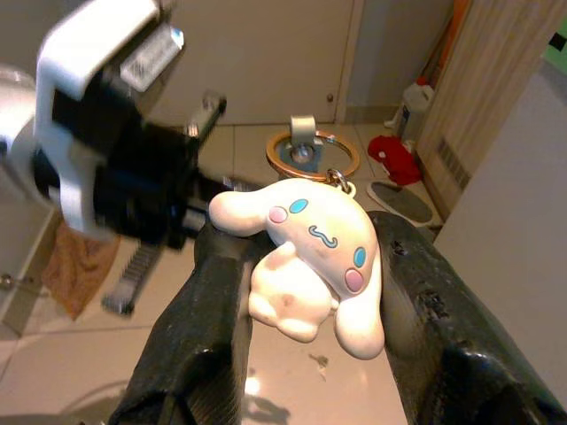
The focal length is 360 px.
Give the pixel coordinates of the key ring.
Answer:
(312, 152)

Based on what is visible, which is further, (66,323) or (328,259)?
(66,323)

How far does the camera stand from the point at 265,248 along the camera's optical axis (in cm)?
9.0

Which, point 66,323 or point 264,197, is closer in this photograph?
point 264,197

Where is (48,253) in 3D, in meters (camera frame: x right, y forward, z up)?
(-0.697, 1.077, -0.128)

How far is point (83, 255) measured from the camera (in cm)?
109.3

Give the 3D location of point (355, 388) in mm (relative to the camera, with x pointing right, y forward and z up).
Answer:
(170, 842, -414)

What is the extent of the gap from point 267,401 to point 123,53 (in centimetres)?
87.3

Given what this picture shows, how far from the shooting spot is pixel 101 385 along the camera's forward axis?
0.845m

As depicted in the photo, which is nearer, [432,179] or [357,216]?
[357,216]

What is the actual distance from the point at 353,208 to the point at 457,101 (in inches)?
42.03

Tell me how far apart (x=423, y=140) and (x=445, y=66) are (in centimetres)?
23.0

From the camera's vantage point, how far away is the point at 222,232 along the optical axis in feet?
0.295

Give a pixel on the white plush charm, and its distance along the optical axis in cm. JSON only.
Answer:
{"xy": [305, 258], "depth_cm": 8.4}

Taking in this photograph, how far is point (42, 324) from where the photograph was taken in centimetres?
94.8

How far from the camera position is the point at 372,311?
0.079m

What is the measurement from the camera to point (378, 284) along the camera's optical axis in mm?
81

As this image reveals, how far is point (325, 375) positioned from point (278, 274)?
86.8cm

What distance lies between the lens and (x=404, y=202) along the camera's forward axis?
1129mm
